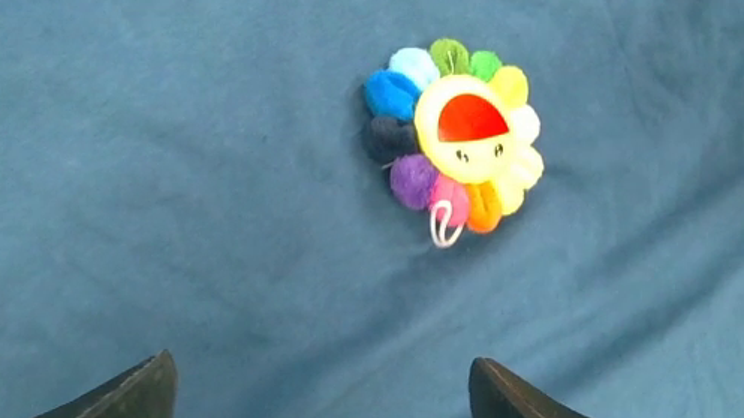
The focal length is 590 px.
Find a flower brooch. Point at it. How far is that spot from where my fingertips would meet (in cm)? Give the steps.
Where the fingertips would meet: pixel (321, 372), depth ≈ 14.9 cm
Flower brooch: pixel (454, 125), depth ≈ 20.3 cm
Forward = object depth − fingertip depth = 20.3 − 14.9 = 5.4 cm
Right of the fingertips ≈ 4.4 cm
Down from the fingertips ≈ -7.9 cm
Total distance = √(forward² + right² + down²) = √(5.4² + 4.4² + (-7.9)²) = 10.5 cm
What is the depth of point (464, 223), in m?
0.208
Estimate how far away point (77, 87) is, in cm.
17.1
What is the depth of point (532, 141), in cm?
22.0
